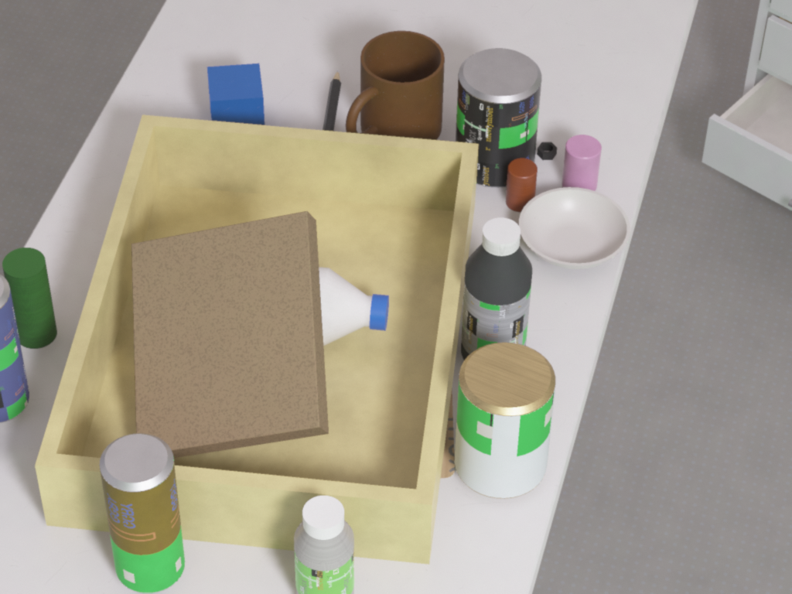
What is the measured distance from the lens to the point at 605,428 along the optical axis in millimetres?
2759

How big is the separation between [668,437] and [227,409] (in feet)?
4.274

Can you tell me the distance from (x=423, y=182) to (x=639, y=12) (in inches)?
14.33

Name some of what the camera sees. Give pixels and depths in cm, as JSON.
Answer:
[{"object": "bottle", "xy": [496, 289], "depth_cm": 158.7}, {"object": "box", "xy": [230, 336], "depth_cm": 157.5}]

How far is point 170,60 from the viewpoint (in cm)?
193.3

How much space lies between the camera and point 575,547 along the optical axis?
2619mm

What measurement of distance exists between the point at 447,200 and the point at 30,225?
137.8cm

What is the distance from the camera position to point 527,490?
1.566 metres

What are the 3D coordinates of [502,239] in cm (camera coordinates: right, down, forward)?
(8.4, -4.6, 156.8)

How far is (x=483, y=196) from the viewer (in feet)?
5.928

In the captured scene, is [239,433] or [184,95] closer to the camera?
[239,433]

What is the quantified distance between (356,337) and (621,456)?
1113 millimetres

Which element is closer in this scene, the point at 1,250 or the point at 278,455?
the point at 278,455

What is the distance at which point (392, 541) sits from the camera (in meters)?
1.510

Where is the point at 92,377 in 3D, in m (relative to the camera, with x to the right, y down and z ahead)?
(-0.245, 0.065, 1.601)

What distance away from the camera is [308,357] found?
5.079ft

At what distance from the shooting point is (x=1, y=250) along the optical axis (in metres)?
2.982
